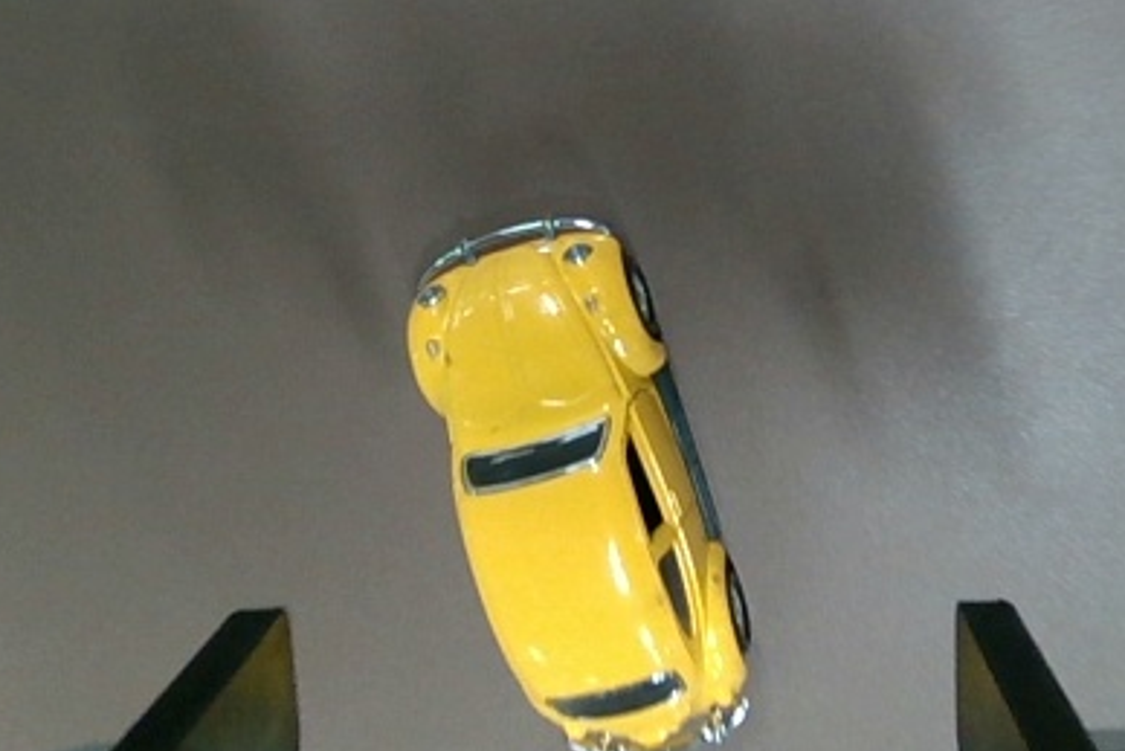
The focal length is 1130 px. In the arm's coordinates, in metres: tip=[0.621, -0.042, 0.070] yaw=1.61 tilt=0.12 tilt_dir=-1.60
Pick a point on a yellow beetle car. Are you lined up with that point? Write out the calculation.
Yellow beetle car: pixel (610, 590)
Spot straight below the gripper: (679, 485)
Error right in the image ≈ -0.012 m
Error up in the image ≈ -0.014 m
Image right, in the arm's axes = (cos(yaw), sin(yaw)) = (cos(1.61), sin(1.61)) = (-0.039, 0.999)
Image up, in the arm's axes = (-sin(yaw), cos(yaw)) = (-0.999, -0.039)
Move = error right × image right + error up × image up = -0.012 × (-0.039, 0.999) + (-0.014) × (-0.999, -0.039) = (0.014, -0.011) m
New position = tip + move = (0.621, -0.042) + (0.014, -0.011) = (0.635, -0.053) m
Length of the move = √(0.014² + (-0.011)²) = 0.018 m
Lined up (within 0.02 m)? 0.018 < 0.02, so yes
